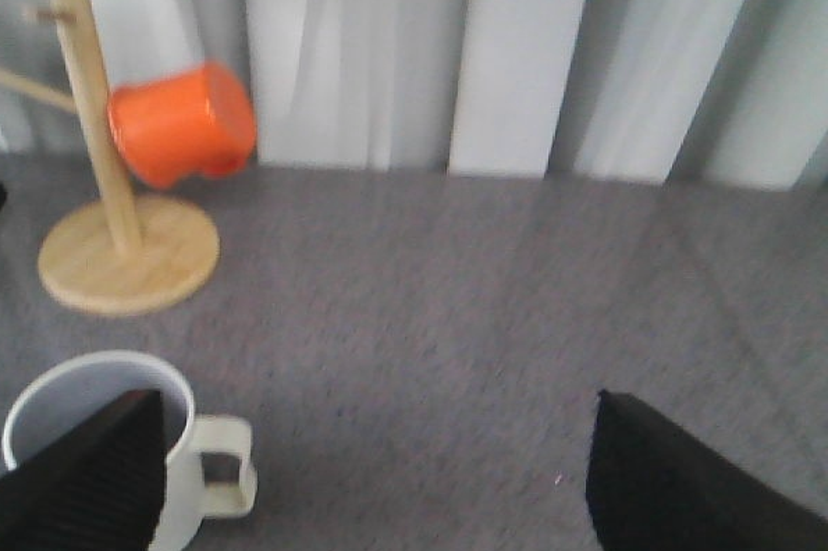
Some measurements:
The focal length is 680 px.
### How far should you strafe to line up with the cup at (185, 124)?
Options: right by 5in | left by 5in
left by 5in

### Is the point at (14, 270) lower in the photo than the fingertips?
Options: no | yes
no

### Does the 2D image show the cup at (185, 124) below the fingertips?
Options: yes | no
no

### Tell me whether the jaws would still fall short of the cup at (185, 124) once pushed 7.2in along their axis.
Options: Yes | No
Yes

